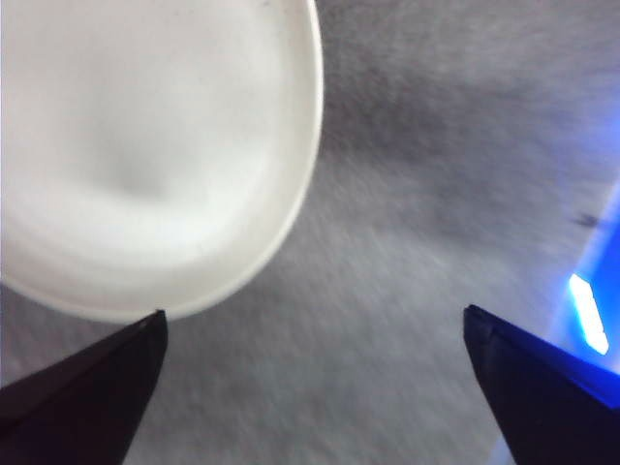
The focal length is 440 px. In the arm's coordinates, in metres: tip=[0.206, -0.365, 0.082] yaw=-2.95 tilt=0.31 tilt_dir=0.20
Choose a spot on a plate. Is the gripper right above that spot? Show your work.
Plate: at (162, 120)
Spot straight below the gripper: (366, 252)
Error right in the image ~ -0.077 m
Error up in the image ~ 0.053 m
Image right, in the arm's axes = (cos(yaw), sin(yaw)) = (cos(-2.95), sin(-2.95)) = (-0.982, -0.190)
Image up, in the arm's axes = (-sin(yaw), cos(yaw)) = (0.190, -0.982)
Move = error right * image right + error up * image up = -0.077 * (-0.982, -0.190) + 0.053 * (0.190, -0.982) = (0.086, -0.037) m
Target = tip + move = (0.206, -0.365) + (0.086, -0.037) = (0.292, -0.402) m
Length of the move = sqrt(0.086**2 + (-0.037)**2) = 0.094 m
Lined up (within 0.02 m)? 0.094 >= 0.02, so no
